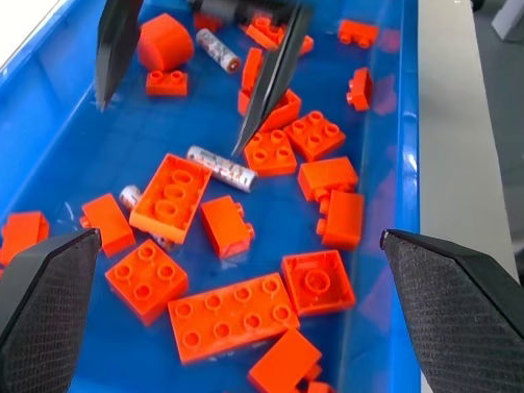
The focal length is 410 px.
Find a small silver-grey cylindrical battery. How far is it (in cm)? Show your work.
Pixel: (223, 169)
Edges: (187, 153), (252, 182)
Apparent span = √((252 - 187)² + (182 - 153)²) = 71 px
Real span ≈ 4.6 cm
Depth = focal length × real span / apparent span = 410 × 4.6 / 71 = 26.6 cm
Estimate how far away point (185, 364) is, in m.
0.192
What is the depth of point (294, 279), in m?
0.204
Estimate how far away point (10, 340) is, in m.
0.058
